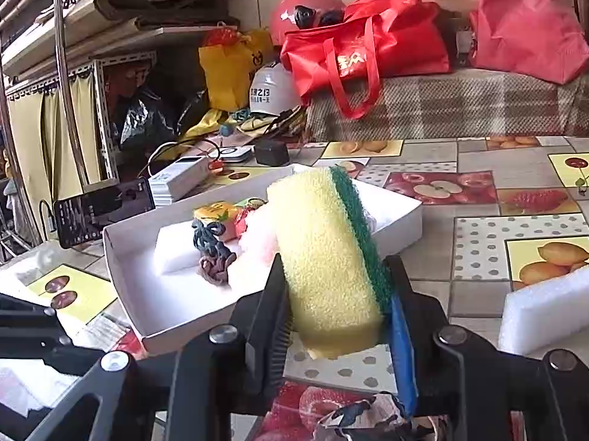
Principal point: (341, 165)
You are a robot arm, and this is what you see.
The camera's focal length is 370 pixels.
Tell me the x, y and z of the yellow sponge as seen from the camera, in millimetres, with x forward, y right, z down.
=> (94, 0, 40)
